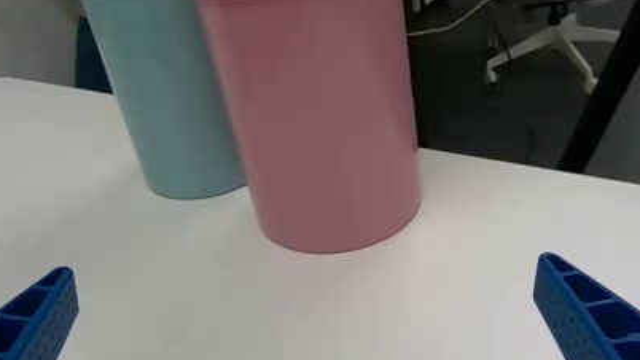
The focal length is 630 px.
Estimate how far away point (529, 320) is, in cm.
39.3
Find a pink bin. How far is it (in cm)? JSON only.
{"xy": [312, 67], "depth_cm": 42.8}
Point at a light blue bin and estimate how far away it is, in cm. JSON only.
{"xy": [145, 24], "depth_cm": 52.9}
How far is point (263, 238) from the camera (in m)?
0.528
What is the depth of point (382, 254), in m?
0.481
